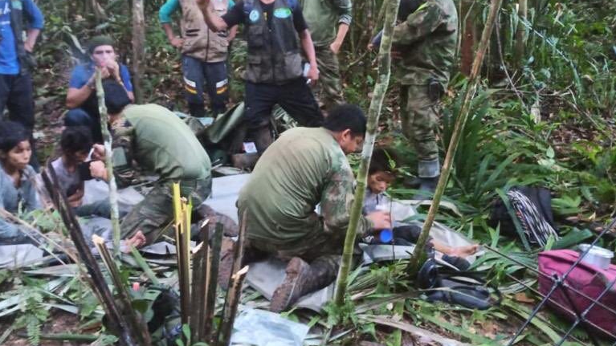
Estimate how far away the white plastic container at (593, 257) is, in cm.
325.0
